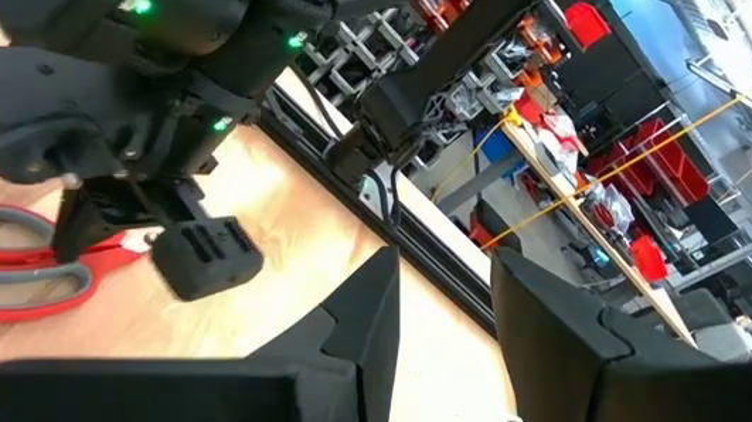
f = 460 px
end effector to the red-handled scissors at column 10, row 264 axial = 5 in
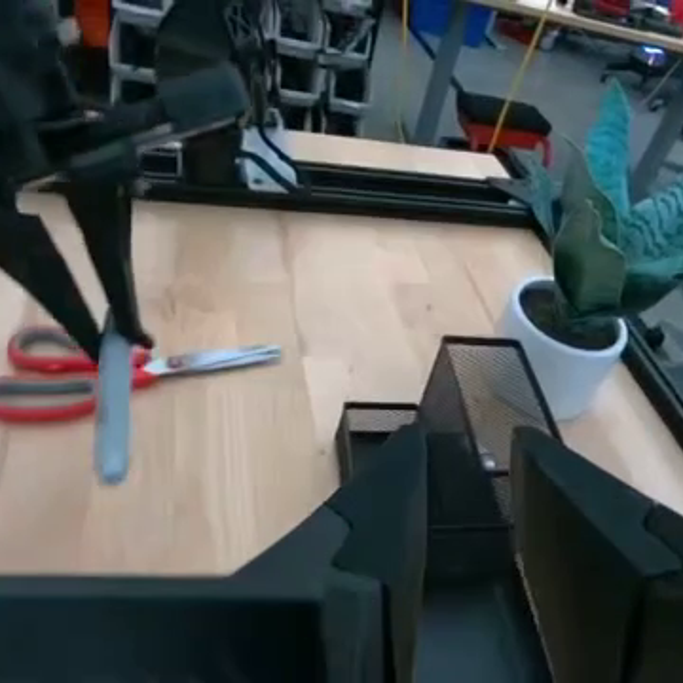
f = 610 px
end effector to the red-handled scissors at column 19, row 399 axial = 10 in
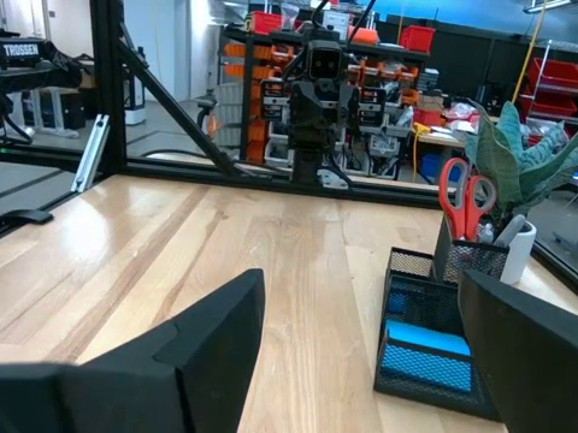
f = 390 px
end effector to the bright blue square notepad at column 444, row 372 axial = 6 in
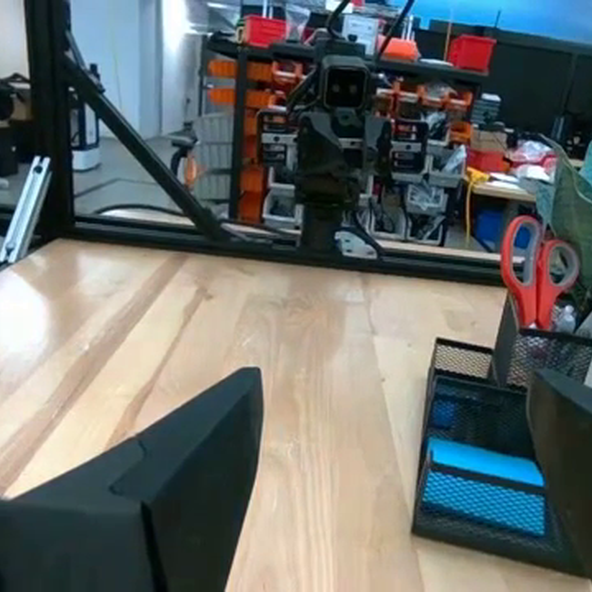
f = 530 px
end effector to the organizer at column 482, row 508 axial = 6 in
